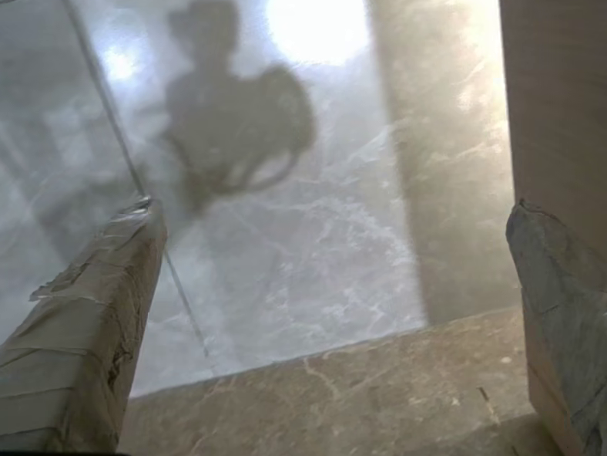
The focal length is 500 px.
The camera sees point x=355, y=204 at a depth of 0.694m.
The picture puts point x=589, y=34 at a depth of 0.301m.
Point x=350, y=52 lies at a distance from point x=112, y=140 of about 0.319m.
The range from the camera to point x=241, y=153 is 0.657m.
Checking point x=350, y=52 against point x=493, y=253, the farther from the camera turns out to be point x=493, y=253.
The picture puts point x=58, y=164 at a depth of 0.648m.
